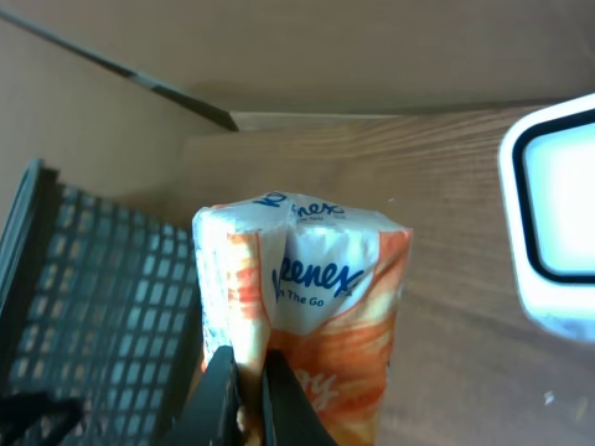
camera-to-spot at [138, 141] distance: 0.87 m.
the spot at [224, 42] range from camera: 0.39 m.
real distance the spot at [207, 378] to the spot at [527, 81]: 0.32 m.
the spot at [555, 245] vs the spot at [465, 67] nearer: The spot at [555, 245].
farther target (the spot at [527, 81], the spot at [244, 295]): The spot at [527, 81].
